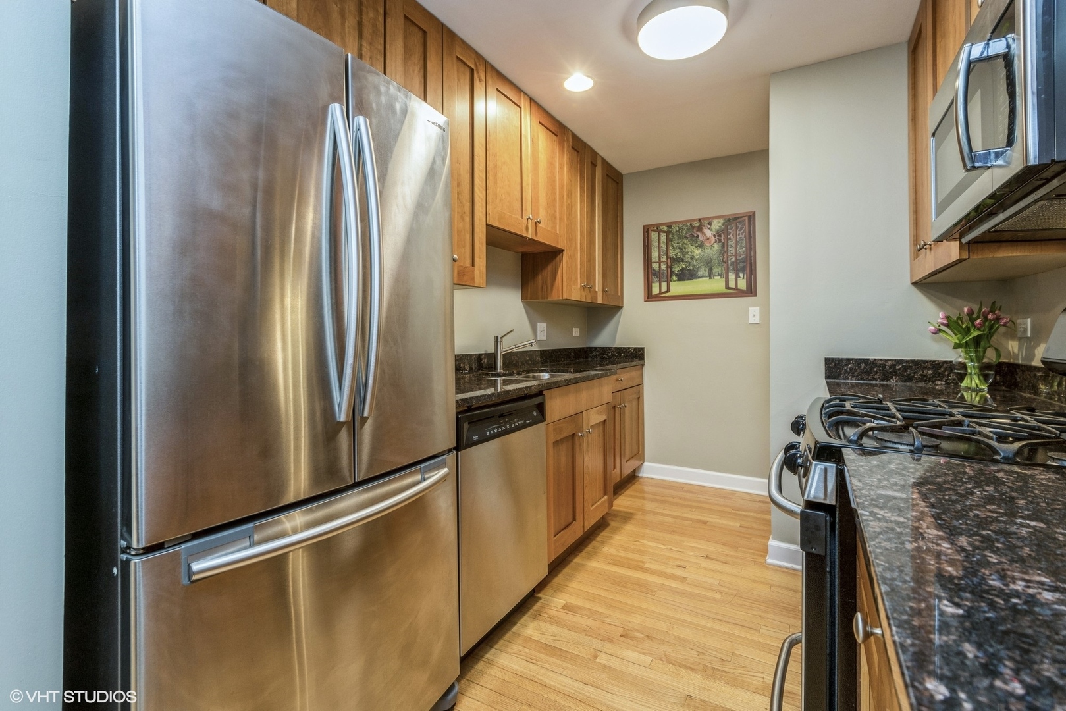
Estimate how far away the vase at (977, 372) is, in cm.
182.4
